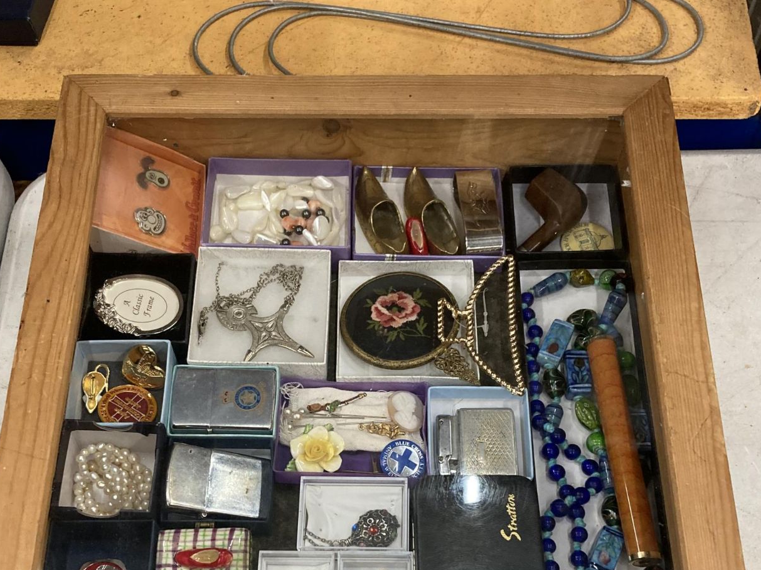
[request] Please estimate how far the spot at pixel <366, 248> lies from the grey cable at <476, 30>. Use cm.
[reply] 17.9
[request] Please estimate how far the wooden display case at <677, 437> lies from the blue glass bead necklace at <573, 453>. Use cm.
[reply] 8.8
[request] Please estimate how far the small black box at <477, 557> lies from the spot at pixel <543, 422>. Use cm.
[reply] 10.9
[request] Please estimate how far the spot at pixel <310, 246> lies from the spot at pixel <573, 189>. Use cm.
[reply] 16.3
